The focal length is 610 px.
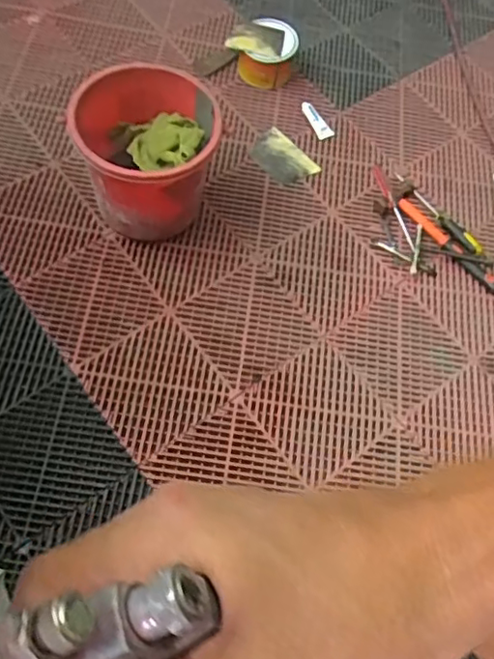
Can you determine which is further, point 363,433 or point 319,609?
point 363,433

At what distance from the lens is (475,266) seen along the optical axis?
1199mm

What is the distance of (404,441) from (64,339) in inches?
24.40

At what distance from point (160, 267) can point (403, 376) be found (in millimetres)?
497

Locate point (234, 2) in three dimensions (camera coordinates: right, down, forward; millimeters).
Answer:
(-35, -911, 1670)

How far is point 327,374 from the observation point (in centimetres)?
108.5

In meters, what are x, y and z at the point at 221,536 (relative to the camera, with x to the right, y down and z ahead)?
(-0.007, 0.055, 0.164)

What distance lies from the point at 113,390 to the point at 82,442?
0.324 feet

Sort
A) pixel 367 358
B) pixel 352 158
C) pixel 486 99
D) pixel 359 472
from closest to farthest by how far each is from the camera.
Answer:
pixel 359 472 < pixel 367 358 < pixel 352 158 < pixel 486 99

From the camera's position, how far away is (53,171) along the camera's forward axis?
127.5cm

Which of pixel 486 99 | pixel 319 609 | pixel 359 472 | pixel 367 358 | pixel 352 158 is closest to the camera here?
pixel 319 609

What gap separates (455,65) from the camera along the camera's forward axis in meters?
1.523

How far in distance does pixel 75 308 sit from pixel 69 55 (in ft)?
2.355

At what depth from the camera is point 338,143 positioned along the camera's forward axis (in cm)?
134.8

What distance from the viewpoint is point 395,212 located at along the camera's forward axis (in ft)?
4.069

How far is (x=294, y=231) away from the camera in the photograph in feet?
4.031

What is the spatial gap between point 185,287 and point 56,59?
731mm

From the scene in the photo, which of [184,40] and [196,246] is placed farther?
[184,40]

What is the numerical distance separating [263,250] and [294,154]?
27.3cm

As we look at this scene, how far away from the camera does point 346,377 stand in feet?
3.559

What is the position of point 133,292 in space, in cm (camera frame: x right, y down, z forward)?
(-21.4, -7.1, 115.3)

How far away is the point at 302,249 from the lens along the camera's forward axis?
1208 millimetres
